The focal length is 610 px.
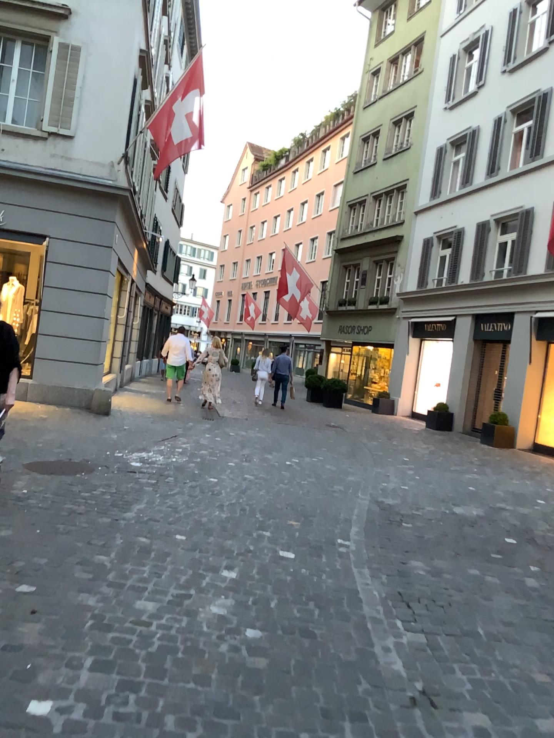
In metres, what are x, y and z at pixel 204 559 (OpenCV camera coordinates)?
(-0.45, 1.26, 3.88)

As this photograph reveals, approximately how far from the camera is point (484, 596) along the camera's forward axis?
13.0 ft

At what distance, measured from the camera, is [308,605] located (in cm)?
342

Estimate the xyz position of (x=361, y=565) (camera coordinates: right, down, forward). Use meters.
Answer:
(0.59, 1.43, 4.30)

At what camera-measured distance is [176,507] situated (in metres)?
4.98

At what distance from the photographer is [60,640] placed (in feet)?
8.47

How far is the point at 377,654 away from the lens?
296 cm

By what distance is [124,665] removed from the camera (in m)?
2.47

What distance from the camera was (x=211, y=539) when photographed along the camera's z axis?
432 centimetres

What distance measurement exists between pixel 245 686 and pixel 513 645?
161cm

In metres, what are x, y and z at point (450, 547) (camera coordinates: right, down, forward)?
(1.42, 1.53, 5.00)

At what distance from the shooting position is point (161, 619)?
2.93 m

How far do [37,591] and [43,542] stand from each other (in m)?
0.75

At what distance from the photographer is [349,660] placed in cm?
286
